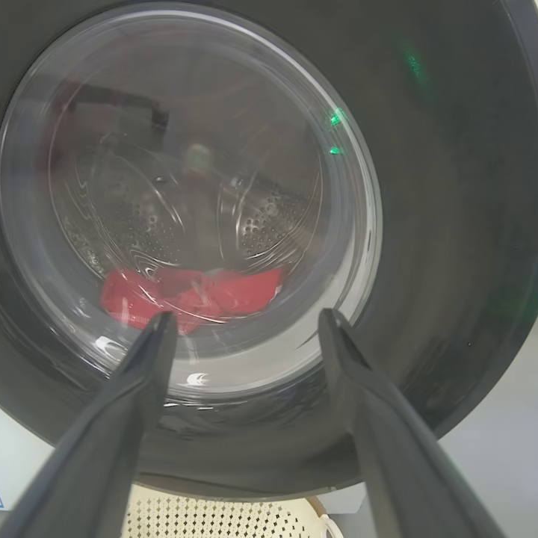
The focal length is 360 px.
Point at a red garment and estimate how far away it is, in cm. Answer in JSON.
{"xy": [202, 297], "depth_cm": 41.9}
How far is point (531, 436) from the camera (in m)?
0.817
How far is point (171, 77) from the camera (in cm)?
29.9
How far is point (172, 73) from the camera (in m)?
0.298
